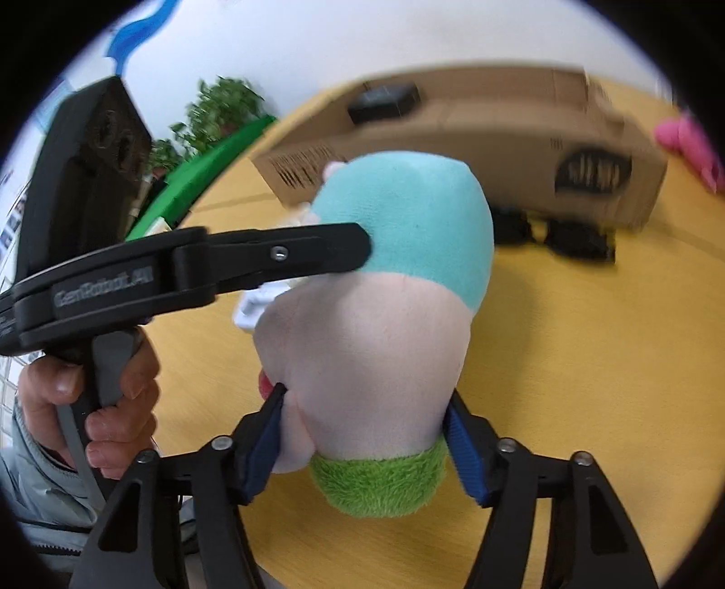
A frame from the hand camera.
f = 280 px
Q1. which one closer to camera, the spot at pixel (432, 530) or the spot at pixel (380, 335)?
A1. spot at pixel (380, 335)

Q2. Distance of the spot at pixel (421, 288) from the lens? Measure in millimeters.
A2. 100

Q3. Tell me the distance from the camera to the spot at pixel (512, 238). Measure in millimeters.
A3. 200

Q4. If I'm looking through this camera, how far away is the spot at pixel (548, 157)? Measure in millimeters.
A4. 157

